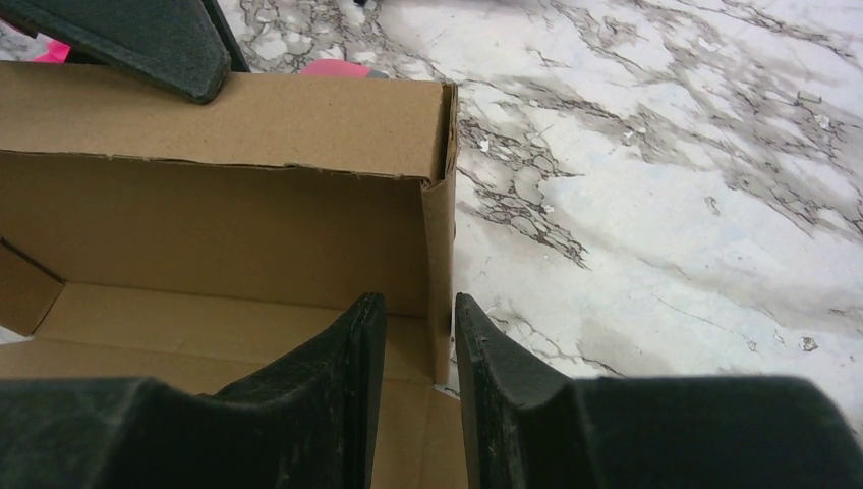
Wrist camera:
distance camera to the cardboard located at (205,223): 0.147 m.
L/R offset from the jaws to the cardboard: 0.071 m left.
